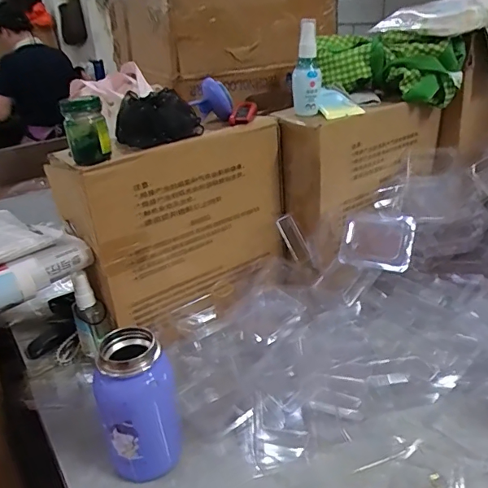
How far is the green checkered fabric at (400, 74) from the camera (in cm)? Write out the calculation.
Opposite edges: (317, 59), (462, 71)
Real size ≈ 22.1 cm
Size in pixels = √((462 - 317)² + (71 - 59)²) = 145 px
Focal length ≈ 460 px
Distance = focal length × real size / size in pixels = 460 × 22.1 / 145 = 70.1 cm
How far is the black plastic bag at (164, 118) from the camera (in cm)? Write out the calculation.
Opposite edges: (115, 128), (203, 128)
Real size ≈ 10.9 cm
Size in pixels = 203 - 115 = 88 px
Distance = focal length × real size / size in pixels = 460 × 10.9 / 88 = 57.0 cm
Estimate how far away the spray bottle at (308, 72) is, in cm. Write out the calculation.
Opposite edges: (306, 18), (306, 116)
Real size ≈ 13.1 cm
Size in pixels = 116 - 18 = 98 px
Distance = focal length × real size / size in pixels = 460 × 13.1 / 98 = 61.5 cm
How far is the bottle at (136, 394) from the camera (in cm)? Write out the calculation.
Opposite edges: (126, 327), (148, 481)
Real size ≈ 14.9 cm
Size in pixels = √((148 - 126)² + (481 - 327)²) = 156 px
Distance = focal length × real size / size in pixels = 460 × 14.9 / 156 = 43.9 cm
